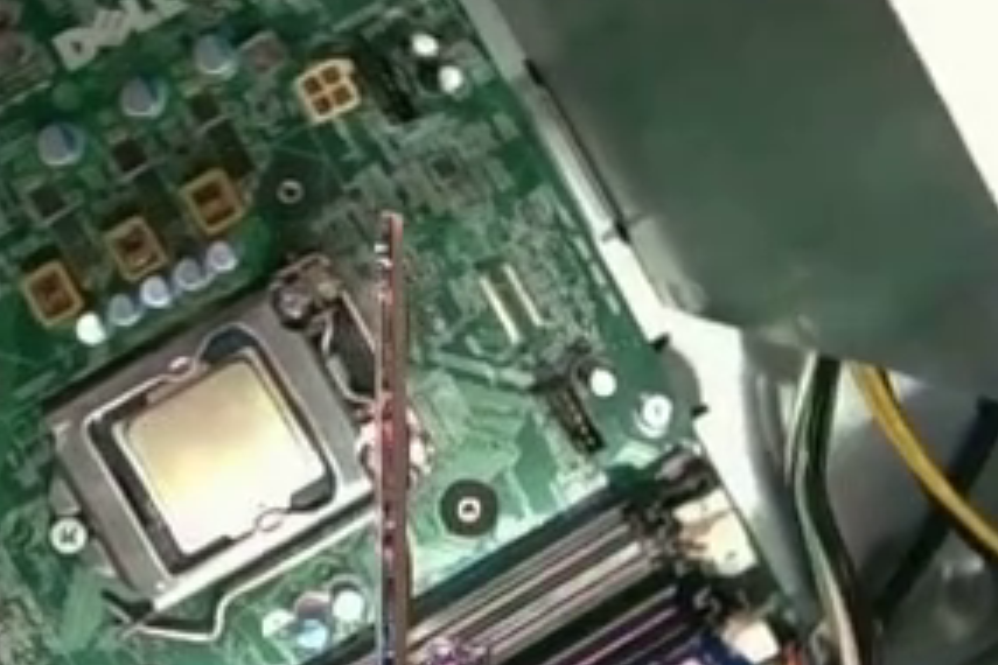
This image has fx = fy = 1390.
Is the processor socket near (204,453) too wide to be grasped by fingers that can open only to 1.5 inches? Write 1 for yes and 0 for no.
1

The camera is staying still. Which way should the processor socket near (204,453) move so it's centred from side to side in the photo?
right

